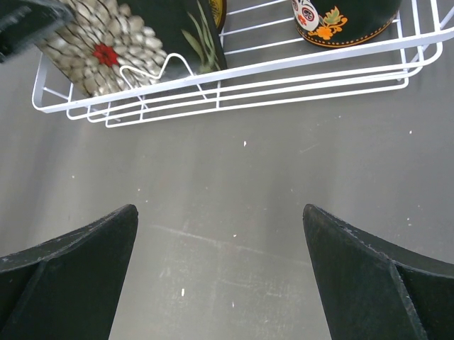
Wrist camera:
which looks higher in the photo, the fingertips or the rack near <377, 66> The rack near <377, 66>
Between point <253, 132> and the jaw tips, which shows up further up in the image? Point <253, 132>
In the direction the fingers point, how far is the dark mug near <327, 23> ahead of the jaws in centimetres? Approx. 19.1 centimetres
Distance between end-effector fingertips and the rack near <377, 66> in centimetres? Approx. 25.2 centimetres
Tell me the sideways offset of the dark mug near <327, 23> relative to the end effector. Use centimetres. Right: 9.8 centimetres
